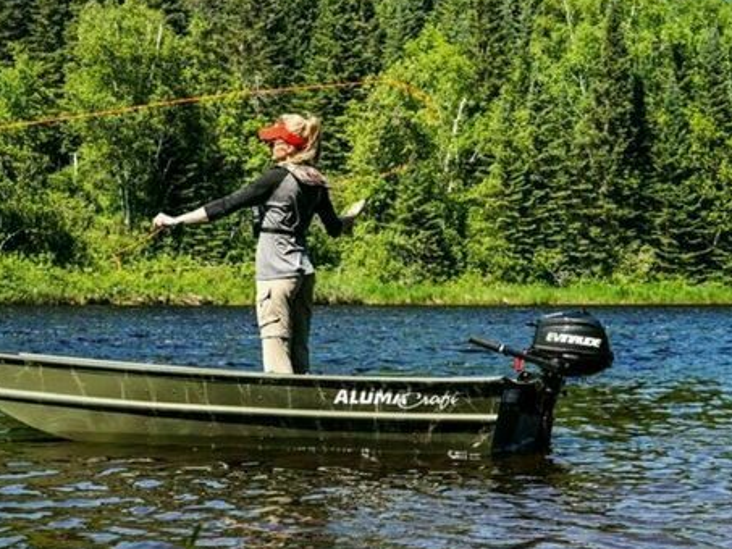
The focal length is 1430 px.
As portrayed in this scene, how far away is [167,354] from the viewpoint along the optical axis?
91.2 ft

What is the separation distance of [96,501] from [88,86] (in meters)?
60.5

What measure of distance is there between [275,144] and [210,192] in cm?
6146

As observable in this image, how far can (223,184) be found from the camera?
2946 inches

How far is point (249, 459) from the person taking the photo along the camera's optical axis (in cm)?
1306

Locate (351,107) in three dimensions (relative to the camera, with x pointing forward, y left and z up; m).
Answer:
(80.05, 0.83, 9.33)

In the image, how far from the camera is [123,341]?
105ft

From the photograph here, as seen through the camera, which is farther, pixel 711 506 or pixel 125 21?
pixel 125 21

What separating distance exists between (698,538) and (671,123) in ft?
231

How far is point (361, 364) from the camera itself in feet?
84.9

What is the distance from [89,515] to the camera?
10.1 meters

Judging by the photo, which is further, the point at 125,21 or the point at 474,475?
the point at 125,21

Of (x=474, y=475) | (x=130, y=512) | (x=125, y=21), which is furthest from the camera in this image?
(x=125, y=21)

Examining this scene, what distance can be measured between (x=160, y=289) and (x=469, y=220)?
20075 mm

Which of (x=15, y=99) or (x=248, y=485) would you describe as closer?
(x=248, y=485)

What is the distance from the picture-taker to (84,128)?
7038cm

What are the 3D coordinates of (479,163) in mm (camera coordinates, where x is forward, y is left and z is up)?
(76697, -5982, 5882)

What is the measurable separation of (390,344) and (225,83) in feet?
156

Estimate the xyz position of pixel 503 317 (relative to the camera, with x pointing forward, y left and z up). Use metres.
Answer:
(50.20, -4.76, -1.49)

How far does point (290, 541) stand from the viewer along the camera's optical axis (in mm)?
9420

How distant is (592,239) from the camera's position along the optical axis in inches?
2849

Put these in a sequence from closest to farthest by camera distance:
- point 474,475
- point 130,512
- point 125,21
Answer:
1. point 130,512
2. point 474,475
3. point 125,21

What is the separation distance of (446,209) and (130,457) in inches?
2309
